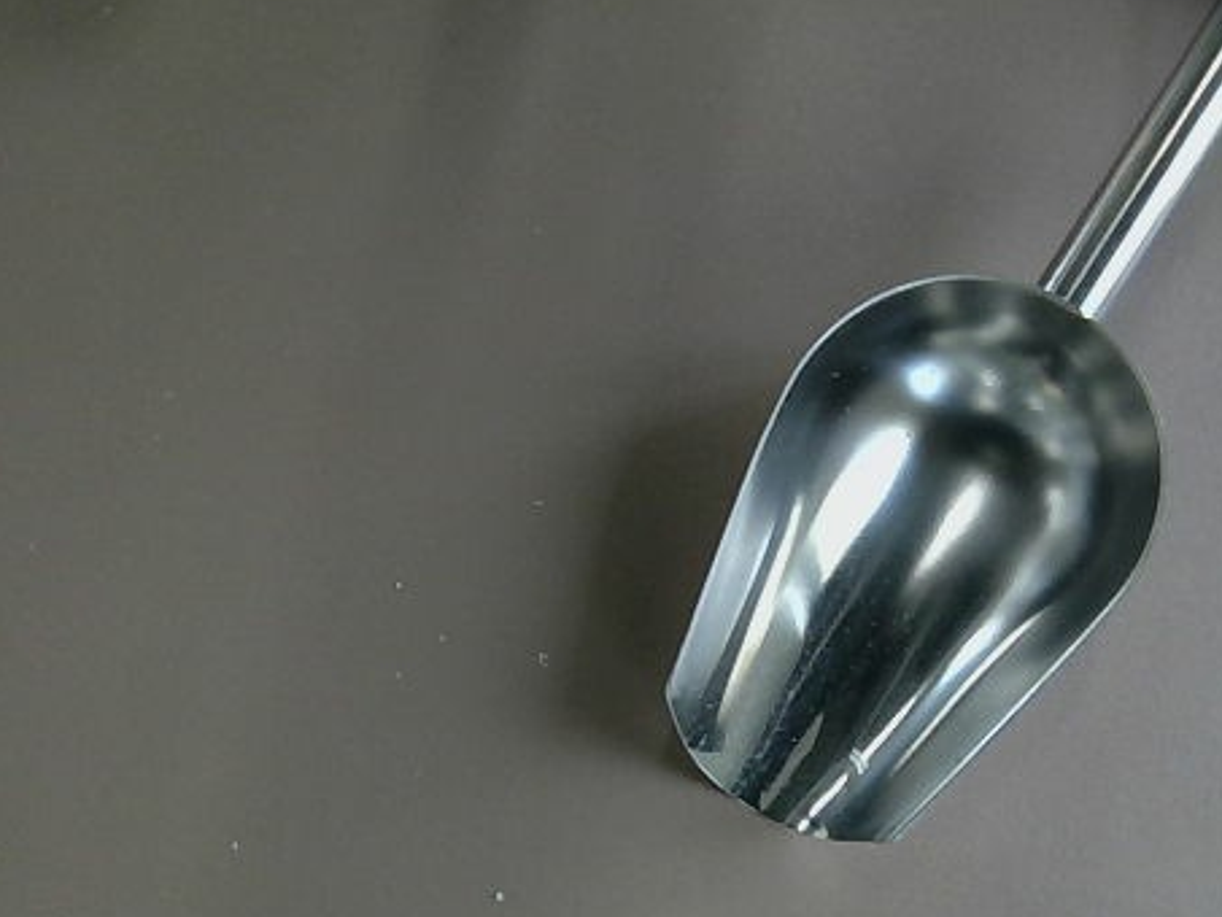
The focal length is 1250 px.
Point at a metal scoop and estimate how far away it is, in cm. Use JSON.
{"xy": [945, 505], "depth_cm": 32.8}
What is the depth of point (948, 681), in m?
0.32
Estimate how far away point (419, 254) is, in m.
0.35
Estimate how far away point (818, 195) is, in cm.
35.8
